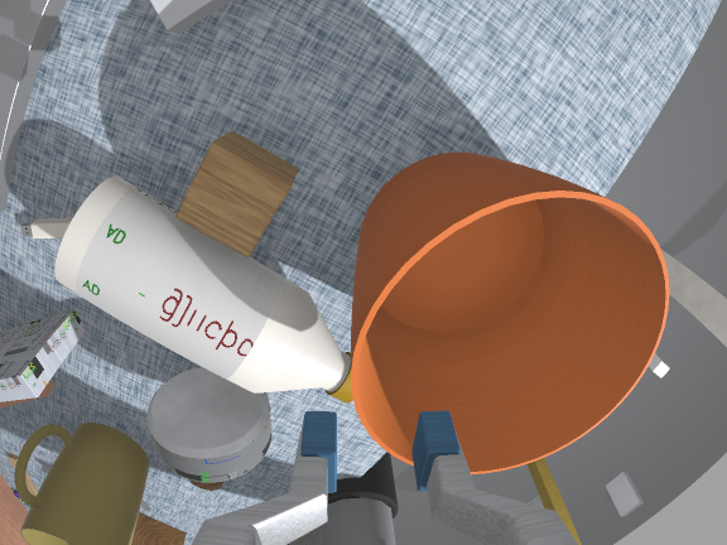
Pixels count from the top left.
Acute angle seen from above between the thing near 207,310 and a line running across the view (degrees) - 38°
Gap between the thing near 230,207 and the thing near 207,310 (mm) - 5 mm
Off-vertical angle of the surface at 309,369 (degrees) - 54°
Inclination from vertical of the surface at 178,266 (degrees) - 43°
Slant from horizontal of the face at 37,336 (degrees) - 90°
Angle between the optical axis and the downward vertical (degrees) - 27°
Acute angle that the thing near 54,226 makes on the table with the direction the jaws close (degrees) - 4°
